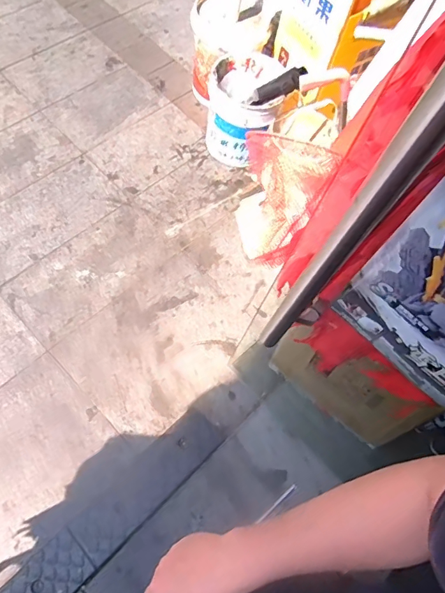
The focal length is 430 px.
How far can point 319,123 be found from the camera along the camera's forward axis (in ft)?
5.34

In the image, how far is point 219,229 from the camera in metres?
1.69

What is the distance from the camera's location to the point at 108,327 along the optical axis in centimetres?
147.2

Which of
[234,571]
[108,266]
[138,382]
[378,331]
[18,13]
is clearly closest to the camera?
[234,571]

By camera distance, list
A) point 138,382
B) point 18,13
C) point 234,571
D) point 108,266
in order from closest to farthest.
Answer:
1. point 234,571
2. point 138,382
3. point 108,266
4. point 18,13

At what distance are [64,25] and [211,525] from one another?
2.23 meters

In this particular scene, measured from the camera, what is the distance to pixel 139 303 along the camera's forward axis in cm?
151.0

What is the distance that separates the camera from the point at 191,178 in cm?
177.2

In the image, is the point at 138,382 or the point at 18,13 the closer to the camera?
the point at 138,382

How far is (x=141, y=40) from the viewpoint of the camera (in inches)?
82.93

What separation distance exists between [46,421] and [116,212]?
803 millimetres

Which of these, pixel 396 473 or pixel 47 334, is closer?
pixel 396 473

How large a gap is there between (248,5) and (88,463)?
6.031 ft

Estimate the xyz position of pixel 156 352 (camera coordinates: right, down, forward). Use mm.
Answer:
(-224, 192, 1454)

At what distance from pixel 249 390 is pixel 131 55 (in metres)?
1.71

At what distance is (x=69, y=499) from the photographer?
4.079 feet

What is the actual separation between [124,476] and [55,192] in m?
1.09

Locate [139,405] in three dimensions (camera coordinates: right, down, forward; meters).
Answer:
(-0.268, 0.350, 1.381)

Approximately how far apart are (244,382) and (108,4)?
201.7cm

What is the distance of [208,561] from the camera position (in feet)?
1.37

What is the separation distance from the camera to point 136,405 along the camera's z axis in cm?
137.8

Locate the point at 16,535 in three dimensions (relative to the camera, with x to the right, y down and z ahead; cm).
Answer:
(-57.2, 66.4, 118.8)

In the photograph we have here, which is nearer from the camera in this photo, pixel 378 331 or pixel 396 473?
pixel 396 473
